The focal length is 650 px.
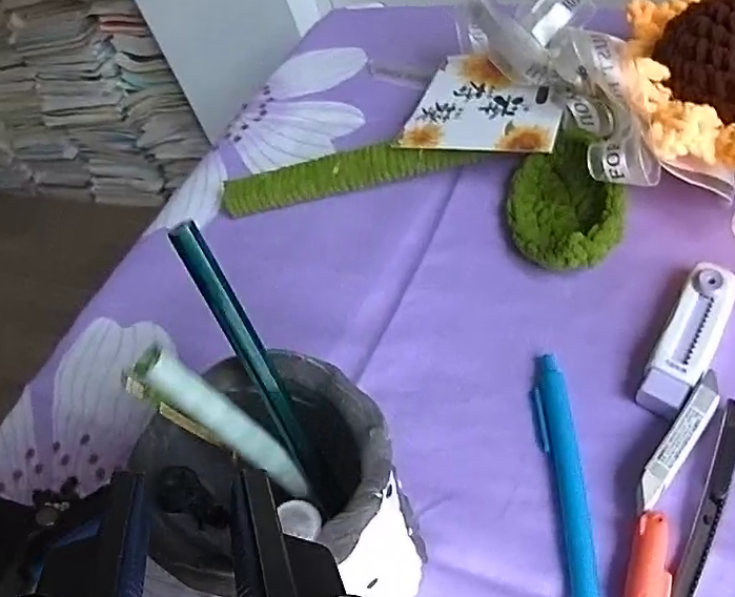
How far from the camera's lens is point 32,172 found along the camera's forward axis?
142.7cm

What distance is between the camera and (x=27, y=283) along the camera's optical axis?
1.272 m

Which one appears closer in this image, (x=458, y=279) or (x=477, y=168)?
(x=458, y=279)

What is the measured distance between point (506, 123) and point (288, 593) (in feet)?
0.955

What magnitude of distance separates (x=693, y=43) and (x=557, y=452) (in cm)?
21.8

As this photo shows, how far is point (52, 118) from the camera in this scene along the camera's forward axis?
3.837ft

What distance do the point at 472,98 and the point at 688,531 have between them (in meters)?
0.250

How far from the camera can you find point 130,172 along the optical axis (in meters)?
1.258

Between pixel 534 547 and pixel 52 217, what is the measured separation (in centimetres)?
146.8

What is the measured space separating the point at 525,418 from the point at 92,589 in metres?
0.206

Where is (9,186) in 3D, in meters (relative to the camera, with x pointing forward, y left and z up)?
(1.520, 0.934, 0.311)

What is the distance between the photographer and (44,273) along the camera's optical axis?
127.3cm

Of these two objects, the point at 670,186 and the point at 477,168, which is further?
the point at 477,168

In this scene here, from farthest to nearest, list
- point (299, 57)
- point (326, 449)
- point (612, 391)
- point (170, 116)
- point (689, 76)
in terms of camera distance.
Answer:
point (170, 116), point (299, 57), point (689, 76), point (612, 391), point (326, 449)

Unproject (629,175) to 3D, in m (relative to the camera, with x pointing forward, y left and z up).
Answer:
(0.265, -0.117, 0.053)

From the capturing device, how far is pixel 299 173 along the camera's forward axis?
36.5 centimetres

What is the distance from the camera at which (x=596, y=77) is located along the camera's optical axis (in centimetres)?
28.1

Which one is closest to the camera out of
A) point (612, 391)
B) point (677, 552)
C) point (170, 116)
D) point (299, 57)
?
point (677, 552)

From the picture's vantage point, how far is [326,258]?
343mm

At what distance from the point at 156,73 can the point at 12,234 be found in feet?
2.281

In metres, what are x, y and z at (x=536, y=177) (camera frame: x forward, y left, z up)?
(0.331, -0.091, 0.062)

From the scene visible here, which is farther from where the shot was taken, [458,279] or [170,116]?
[170,116]

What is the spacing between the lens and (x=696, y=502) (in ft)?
0.703
